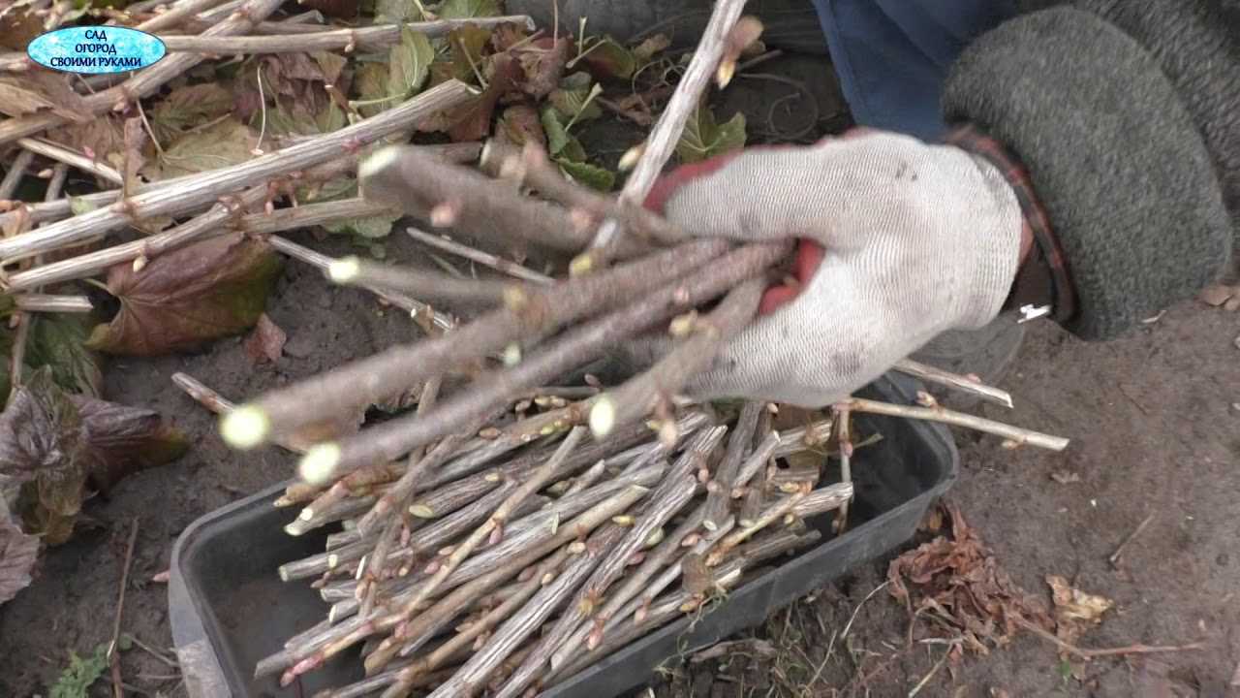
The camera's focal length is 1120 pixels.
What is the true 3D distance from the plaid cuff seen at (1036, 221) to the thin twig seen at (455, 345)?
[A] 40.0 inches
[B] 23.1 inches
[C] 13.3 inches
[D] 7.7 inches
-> [D] 7.7 inches
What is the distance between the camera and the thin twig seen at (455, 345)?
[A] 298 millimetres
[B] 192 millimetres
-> [A] 298 millimetres
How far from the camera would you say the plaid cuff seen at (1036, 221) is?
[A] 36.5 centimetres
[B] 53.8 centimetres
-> [A] 36.5 centimetres
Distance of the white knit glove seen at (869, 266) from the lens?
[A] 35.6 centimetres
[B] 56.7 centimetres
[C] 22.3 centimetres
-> [A] 35.6 centimetres
